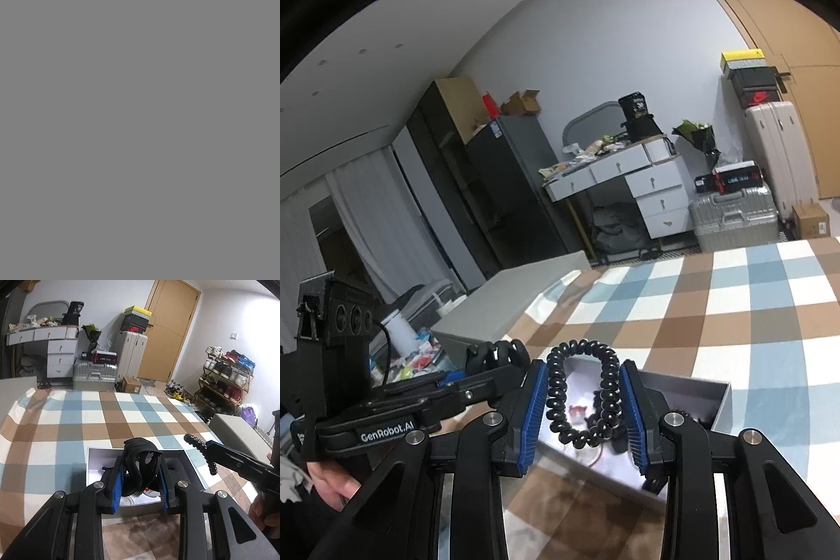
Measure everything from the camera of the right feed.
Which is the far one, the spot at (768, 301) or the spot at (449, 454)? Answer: the spot at (768, 301)
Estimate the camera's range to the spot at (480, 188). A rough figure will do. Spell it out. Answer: two hundred thirty-six centimetres
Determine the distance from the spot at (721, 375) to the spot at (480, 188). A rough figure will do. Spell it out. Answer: two hundred fifty-two centimetres
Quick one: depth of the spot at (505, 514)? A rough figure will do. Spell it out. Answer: eighteen centimetres
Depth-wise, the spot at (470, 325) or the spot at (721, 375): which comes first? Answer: the spot at (721, 375)
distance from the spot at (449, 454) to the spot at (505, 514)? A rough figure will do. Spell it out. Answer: twenty-two centimetres
